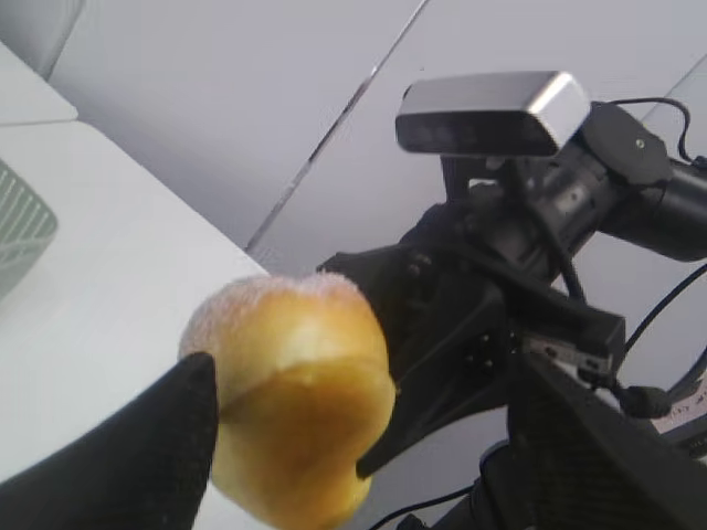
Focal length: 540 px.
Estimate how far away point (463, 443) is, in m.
0.927
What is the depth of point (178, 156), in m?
0.934
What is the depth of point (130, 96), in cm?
89.8
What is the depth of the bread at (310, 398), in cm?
11.8
